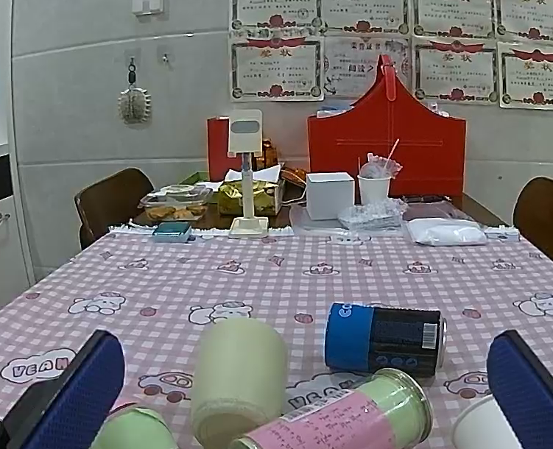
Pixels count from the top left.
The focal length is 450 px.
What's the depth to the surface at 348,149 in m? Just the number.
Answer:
1.153
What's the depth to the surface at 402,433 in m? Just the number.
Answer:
0.289
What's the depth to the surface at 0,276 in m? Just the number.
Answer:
1.413
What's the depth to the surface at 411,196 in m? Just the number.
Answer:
1.159
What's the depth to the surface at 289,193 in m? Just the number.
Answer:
1.178
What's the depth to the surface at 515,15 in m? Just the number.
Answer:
1.174
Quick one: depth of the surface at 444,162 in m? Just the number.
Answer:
1.135
